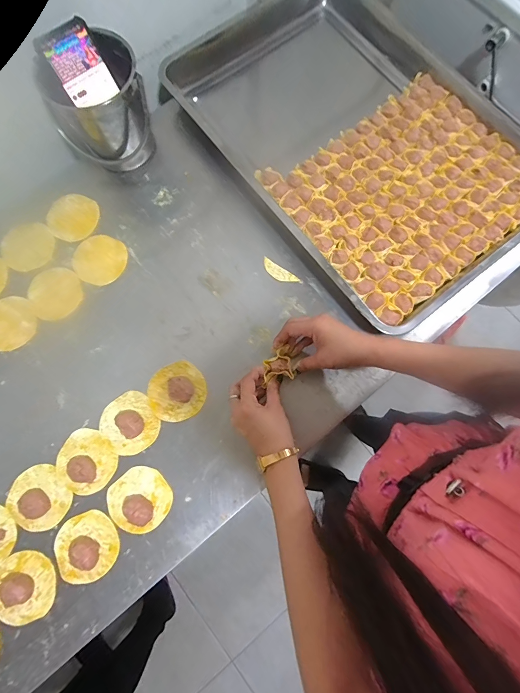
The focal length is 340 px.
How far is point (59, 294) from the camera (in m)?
0.52
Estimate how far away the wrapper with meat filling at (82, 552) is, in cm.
44.2
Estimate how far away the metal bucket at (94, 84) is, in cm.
51.8
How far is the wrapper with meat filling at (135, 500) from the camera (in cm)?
45.0
